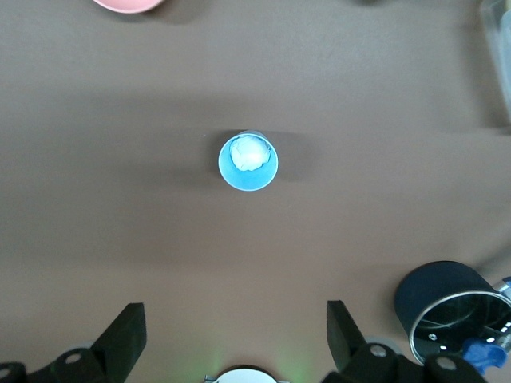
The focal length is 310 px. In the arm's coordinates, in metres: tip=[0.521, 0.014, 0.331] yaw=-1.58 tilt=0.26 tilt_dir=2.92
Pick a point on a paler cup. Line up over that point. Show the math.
Paler cup: pixel (248, 160)
Where the gripper would land: (259, 157)
Gap right in the picture ≈ -0.016 m
Gap up in the picture ≈ -0.005 m
Picture right, in the arm's axes = (cos(yaw), sin(yaw)) = (cos(-1.58), sin(-1.58)) = (-0.009, -1.000)
Picture up, in the arm's axes = (-sin(yaw), cos(yaw)) = (1.000, -0.009)
Move = gap right × picture right + gap up × picture up = -0.016 × (-0.009, -1.000) + (-0.005) × (1.000, -0.009) = (-0.005, 0.016) m
Target = tip + move = (0.521, 0.014) + (-0.005, 0.016) = (0.516, 0.030) m
Length of the move = √((-0.005)² + 0.016²) = 0.017 m
Lined up before moving (within 0.02 m)? 0.017 < 0.02, so yes
